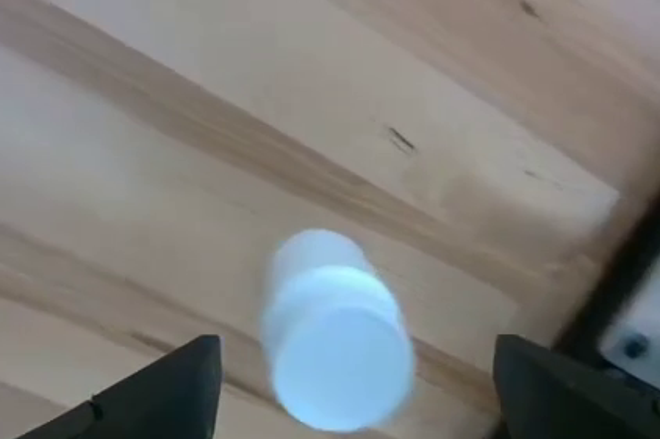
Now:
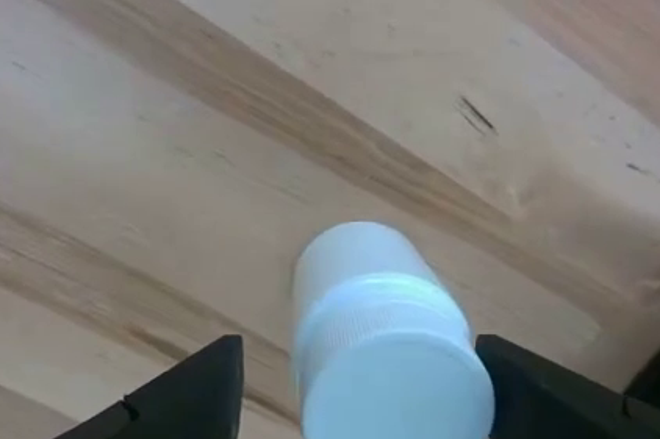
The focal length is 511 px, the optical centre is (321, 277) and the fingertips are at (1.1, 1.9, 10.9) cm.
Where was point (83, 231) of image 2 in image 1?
[82, 250]
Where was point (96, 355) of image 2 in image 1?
[100, 356]
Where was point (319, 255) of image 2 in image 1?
[283, 259]
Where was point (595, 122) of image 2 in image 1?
[495, 140]
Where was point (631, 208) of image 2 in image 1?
[530, 207]
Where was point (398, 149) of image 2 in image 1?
[341, 170]
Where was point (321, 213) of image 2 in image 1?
[282, 225]
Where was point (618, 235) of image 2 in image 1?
[522, 228]
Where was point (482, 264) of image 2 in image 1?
[415, 258]
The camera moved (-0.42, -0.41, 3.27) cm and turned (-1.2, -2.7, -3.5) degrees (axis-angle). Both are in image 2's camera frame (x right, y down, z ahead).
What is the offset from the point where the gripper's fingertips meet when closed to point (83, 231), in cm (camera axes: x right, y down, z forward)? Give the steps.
In image 1: (82, 250)
Lens distortion: small
With the camera's turn undone = (82, 250) rotated by (1.2, 2.7, 3.5) degrees = (113, 226)
Parallax in x = 113 - 83 = 30 px
Pixels from centre = 113 - 321 = -208 px
Depth = (focal length × move right - pixels from centre × move ahead) / parallax = (511 × (-0.42) - (-208) × 3.27) / 30 = (-214.62 - (-680.16)) / 30 = 465.54 / 30 = 15.5 cm
Right of the camera = (x - centre x) × depth / focal length = (83 - 321) × 15.5 / 511 = -7.2 cm
Down from the camera = (y - centre y) × depth / focal length = (231 - 277) × 15.5 / 511 = -1.4 cm
Offset = (right, down, depth) - fingertips = (-7.2, -1.4, 15.5) - (1.1, 1.9, 10.9) = (-8.3, -3.3, 4.6) cm
Between the fingers? no
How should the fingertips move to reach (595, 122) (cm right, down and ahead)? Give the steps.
In image 1: (495, 140)
Lens distortion: small
With the camera's turn undone = (495, 140) rotated by (1.2, 2.7, 3.5) degrees = (532, 138)
Parallax in x = 532 - 595 = -63 px
Pixels from centre = 532 - 321 = 211 px
Depth = (focal length × move right - pixels from centre × move ahead) / parallax = (511 × (-0.42) - 211 × 3.27) / (-63) = (-214.62 - 689.97) / (-63) = -904.59 / (-63) = 14.4 cm
Right of the camera = (x - centre x) × depth / focal length = (595 - 321) × 14.4 / 511 = 7.7 cm
Down from the camera = (y - centre y) × depth / focal length = (122 - 277) × 14.4 / 511 = -4.4 cm
Offset = (right, down, depth) - fingertips = (7.7, -4.4, 14.4) - (1.1, 1.9, 10.9) = (6.6, -6.3, 3.5) cm
Between the fingers? no
